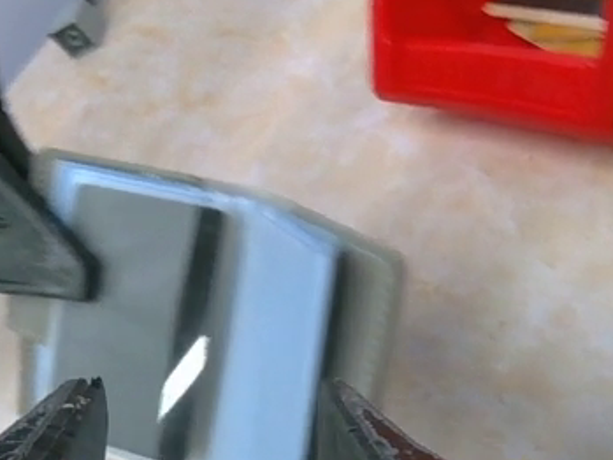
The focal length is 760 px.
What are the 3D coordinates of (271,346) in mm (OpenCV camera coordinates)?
(-10, 31, 198)

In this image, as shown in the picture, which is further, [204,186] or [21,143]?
[21,143]

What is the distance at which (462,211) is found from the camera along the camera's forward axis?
1.109ft

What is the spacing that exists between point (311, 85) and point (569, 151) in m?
0.17

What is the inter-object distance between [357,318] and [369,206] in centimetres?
19.7

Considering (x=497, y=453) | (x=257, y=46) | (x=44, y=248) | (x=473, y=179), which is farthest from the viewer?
(x=257, y=46)

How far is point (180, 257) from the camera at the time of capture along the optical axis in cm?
24.2

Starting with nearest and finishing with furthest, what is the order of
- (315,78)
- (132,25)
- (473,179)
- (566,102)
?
(566,102) → (473,179) → (315,78) → (132,25)

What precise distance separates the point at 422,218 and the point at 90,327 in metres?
0.16

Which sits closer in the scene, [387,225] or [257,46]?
[387,225]

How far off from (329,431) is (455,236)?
0.701 ft

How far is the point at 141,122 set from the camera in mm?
521

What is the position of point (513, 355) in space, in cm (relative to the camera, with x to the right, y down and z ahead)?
(7.6, 4.7, 28.9)

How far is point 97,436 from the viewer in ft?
0.42

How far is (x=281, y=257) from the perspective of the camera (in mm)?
200

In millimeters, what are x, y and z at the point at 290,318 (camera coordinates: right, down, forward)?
(-4, 22, 190)

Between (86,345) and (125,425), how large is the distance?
0.03 metres

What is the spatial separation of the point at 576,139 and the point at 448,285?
3.14 inches

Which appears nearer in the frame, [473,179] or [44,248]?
[44,248]

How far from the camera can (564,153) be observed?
32.7 centimetres

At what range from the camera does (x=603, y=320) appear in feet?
0.92

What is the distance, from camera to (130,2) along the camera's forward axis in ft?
2.08

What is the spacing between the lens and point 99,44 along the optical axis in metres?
0.62
